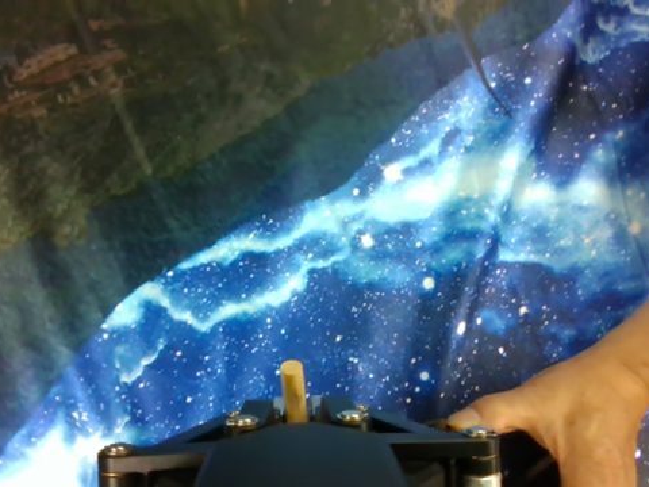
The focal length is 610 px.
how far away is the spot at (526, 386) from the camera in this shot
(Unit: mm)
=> It's roughly 384 mm from the lens.
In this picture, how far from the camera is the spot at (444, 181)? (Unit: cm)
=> About 41.1 cm from the camera.
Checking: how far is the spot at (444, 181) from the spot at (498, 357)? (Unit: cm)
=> About 12.3 cm, straight-line.
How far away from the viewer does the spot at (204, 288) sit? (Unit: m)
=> Maybe 0.351 m.
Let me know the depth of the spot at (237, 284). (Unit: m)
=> It's roughly 0.357 m from the lens.
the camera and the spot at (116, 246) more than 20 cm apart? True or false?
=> true
